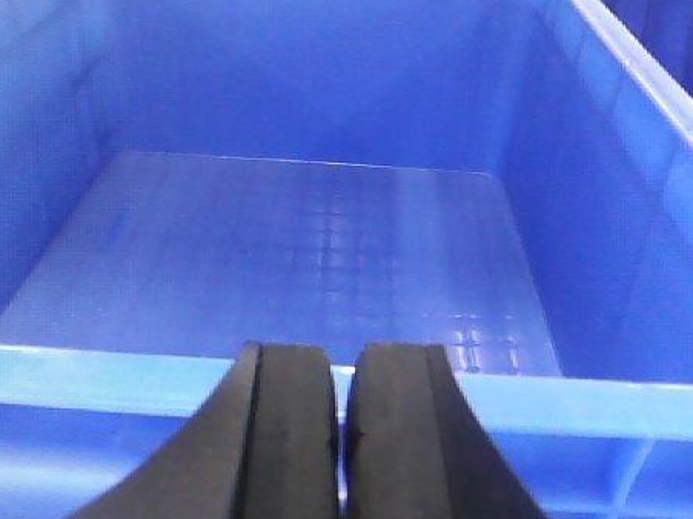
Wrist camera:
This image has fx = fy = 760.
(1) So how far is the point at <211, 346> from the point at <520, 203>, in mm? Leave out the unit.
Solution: 228
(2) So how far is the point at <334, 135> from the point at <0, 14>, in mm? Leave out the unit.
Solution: 247
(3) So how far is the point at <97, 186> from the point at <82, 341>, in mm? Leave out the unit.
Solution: 156
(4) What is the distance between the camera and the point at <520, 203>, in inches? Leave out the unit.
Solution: 20
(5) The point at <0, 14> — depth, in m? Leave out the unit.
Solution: 0.37
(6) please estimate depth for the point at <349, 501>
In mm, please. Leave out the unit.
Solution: 85
